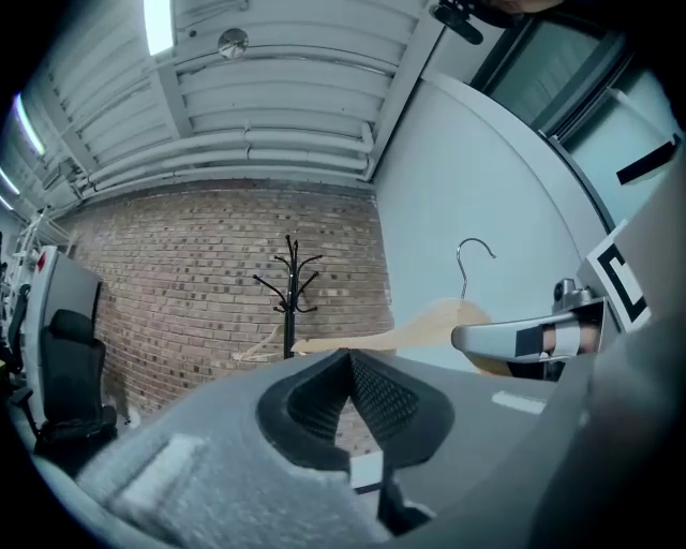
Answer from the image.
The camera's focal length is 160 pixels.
> Guess how far pixel (271, 278) is from the lens. Tell me briefly.
Its depth is about 98.2cm.
> How far off is pixel (230, 338) from pixel (324, 217)? Tell me briefly.
Looks like 105.8cm.
> Report the depth value at pixel (379, 298). Tell me briefly.
Roughly 110.1cm.
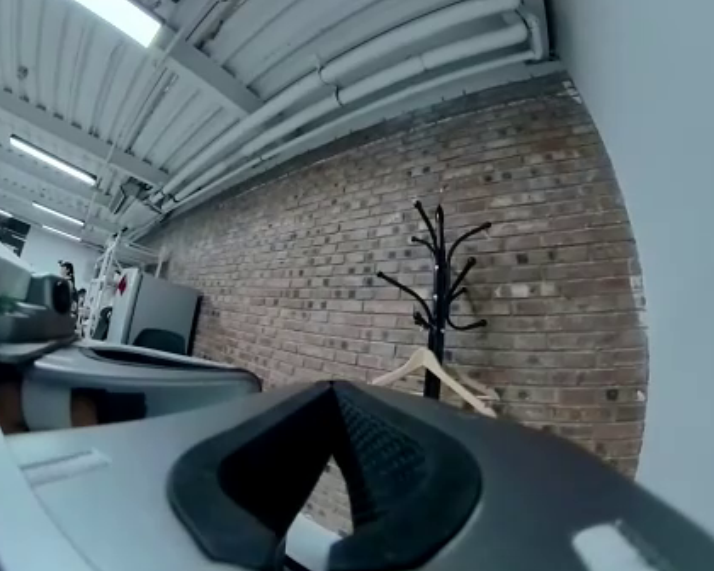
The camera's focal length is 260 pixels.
> Guess how far pixel (164, 152) is from the lens. Tell me briefly.
Its depth is about 208.8cm.
> How far off is pixel (419, 223) from pixel (272, 96)? Tell me briefly.
Looks like 143.8cm.
> Report the depth value at pixel (347, 303). Tell me briefly.
Roughly 117.5cm.
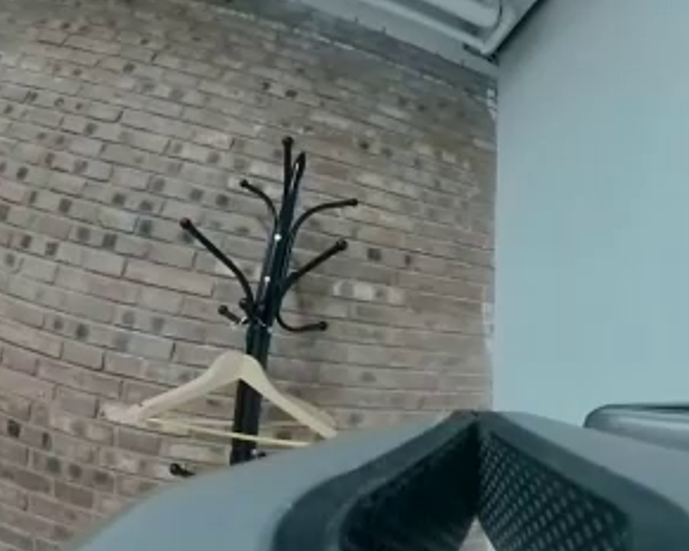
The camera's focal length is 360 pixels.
> Guess how far pixel (346, 60) is from the lens. Tell me briefly.
Its depth is about 115.3cm.
> How far off is pixel (330, 374) from pixel (346, 60)? Tell me briefly.
Looks like 102.5cm.
> Report the depth value at pixel (638, 351). Tell me briefly.
Roughly 53.3cm.
